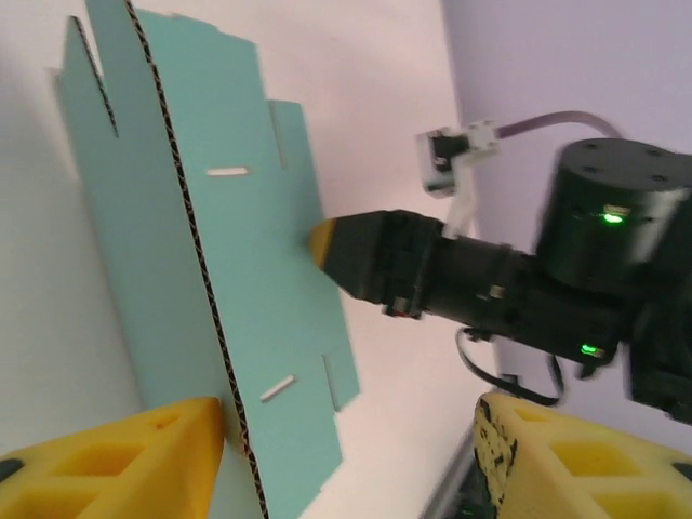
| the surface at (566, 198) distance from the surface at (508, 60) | 521mm. |
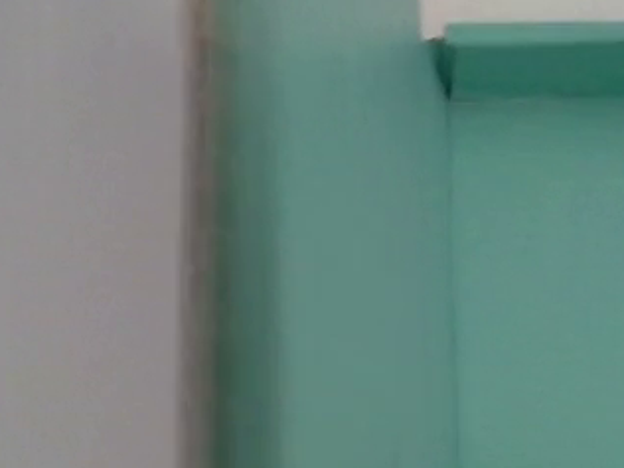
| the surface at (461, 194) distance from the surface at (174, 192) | 86mm. |
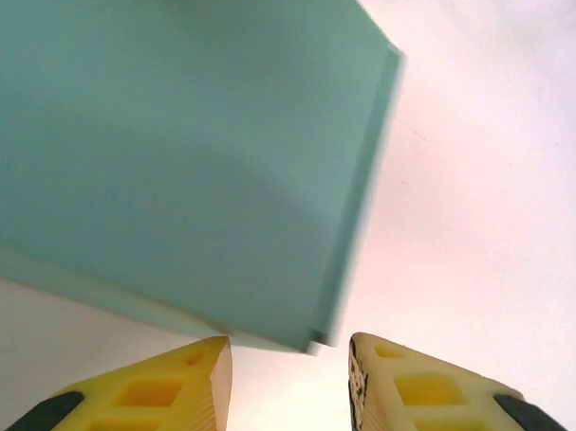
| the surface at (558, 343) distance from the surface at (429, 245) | 248mm. |
